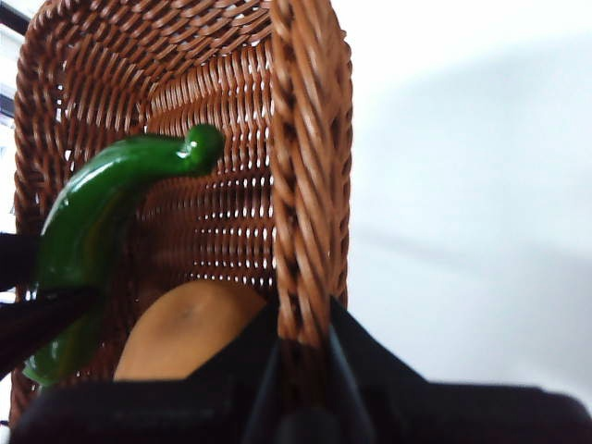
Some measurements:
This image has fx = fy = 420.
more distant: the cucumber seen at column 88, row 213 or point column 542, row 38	point column 542, row 38
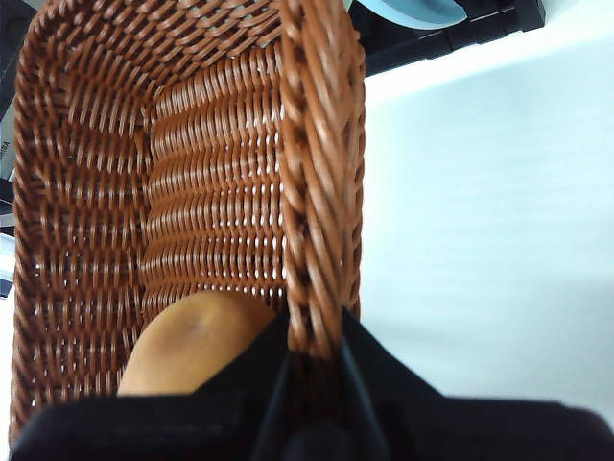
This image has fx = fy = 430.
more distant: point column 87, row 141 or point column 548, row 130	point column 548, row 130
